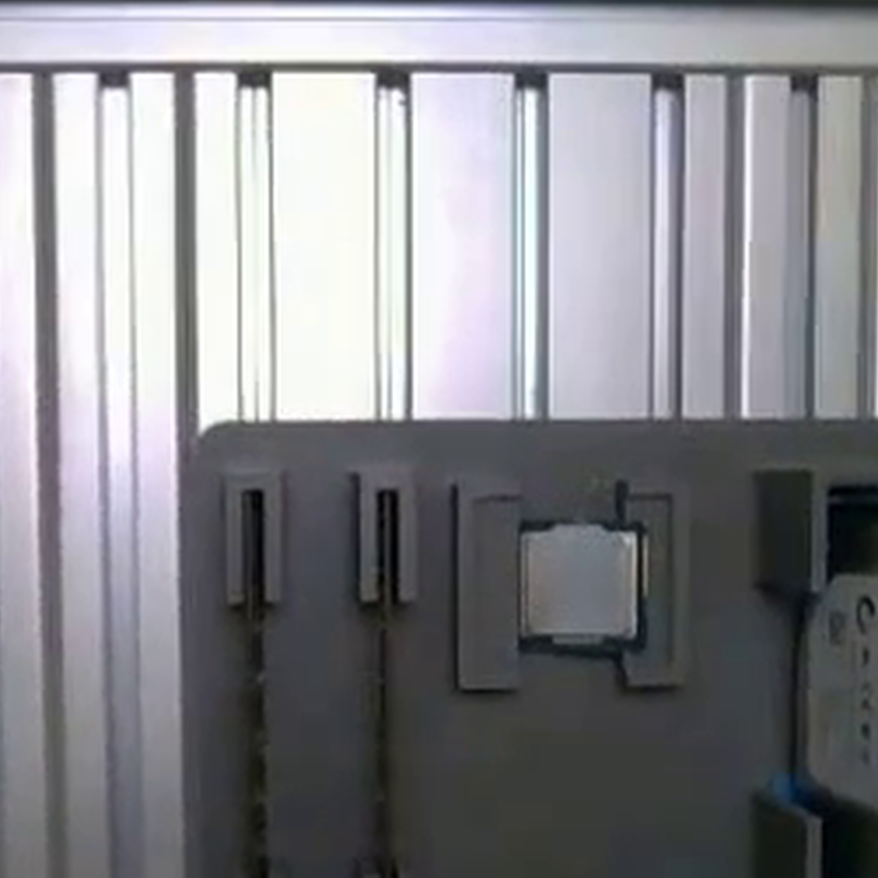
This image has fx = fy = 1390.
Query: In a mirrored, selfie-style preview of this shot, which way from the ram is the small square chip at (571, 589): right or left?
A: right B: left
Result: B: left
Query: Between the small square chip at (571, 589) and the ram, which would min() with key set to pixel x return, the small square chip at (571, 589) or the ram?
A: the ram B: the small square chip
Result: A: the ram
